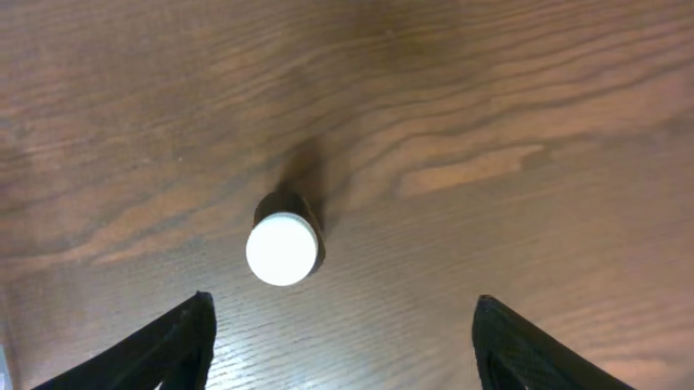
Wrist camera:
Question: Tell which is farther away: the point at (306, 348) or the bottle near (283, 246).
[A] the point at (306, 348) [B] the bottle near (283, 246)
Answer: [A] the point at (306, 348)

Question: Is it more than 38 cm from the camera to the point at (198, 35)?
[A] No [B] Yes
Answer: [A] No

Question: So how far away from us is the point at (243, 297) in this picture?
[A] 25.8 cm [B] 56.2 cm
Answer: [A] 25.8 cm

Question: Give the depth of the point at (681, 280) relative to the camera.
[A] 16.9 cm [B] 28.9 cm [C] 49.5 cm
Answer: [B] 28.9 cm

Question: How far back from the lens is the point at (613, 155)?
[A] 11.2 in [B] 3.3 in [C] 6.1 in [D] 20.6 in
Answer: [A] 11.2 in

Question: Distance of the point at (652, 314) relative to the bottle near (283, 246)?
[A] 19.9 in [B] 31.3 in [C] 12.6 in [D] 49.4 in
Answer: [C] 12.6 in

